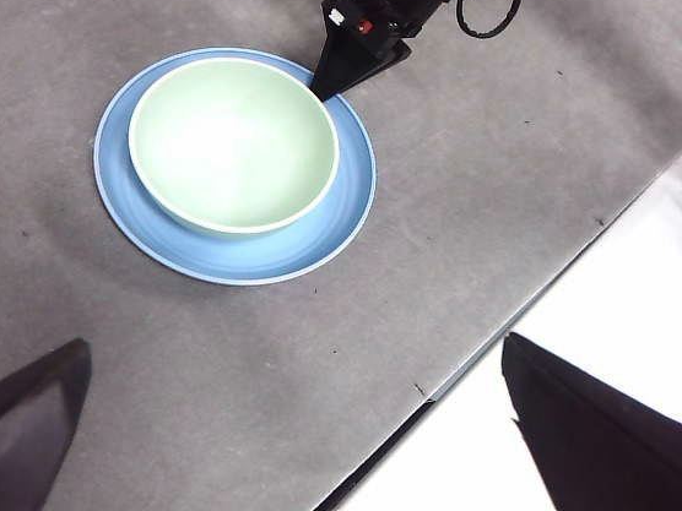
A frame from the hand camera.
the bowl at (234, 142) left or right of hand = left
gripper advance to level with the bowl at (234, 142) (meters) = 0.313
